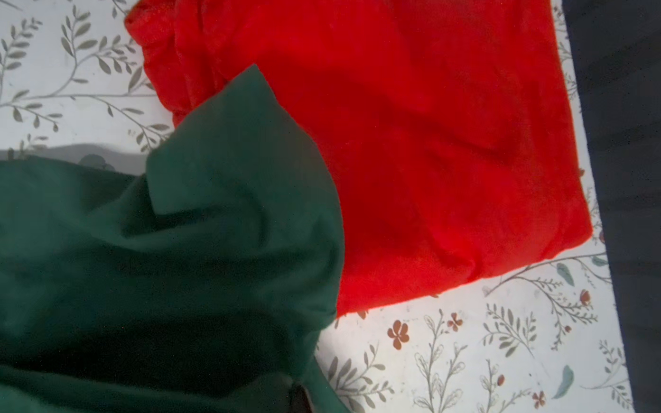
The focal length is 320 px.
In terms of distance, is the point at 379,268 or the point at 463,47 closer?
the point at 379,268

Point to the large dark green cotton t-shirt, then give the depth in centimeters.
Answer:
(69, 289), 13.7 centimeters

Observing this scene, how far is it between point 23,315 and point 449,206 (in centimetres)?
22.8

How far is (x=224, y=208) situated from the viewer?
0.13 meters

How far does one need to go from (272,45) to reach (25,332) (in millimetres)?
179

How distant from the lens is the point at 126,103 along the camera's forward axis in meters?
0.17

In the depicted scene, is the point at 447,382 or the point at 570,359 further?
the point at 570,359

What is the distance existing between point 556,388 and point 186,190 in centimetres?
30.3

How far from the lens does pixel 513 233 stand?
21.1 cm

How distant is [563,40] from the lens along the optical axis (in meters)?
0.32

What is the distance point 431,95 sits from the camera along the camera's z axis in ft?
0.67

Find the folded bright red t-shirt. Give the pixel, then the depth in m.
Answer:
(414, 142), 0.195 m

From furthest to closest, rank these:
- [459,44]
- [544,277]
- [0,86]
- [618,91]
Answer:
[618,91] → [544,277] → [459,44] → [0,86]

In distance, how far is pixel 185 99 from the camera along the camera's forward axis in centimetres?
16.6

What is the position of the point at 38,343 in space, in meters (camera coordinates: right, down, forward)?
(-0.139, 0.061, 0.132)

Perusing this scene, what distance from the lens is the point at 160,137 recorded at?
17.4 centimetres

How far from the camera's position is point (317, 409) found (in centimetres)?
17.6

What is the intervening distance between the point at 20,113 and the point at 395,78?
8.07 inches

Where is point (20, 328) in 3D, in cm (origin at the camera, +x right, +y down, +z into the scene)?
(-14.7, 5.4, 13.1)
